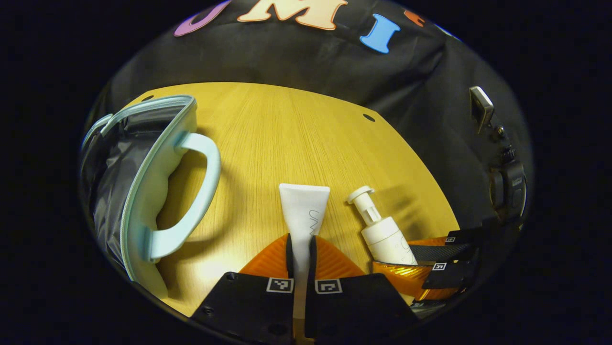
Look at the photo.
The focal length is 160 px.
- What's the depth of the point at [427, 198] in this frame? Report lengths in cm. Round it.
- 30 cm.
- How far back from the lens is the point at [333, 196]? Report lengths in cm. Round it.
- 22 cm.
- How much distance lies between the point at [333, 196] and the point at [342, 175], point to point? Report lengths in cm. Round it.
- 6 cm.
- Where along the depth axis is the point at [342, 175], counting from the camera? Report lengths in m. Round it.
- 0.26 m.
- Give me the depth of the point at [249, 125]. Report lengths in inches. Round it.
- 11 in.
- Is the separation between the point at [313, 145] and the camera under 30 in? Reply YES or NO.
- YES.
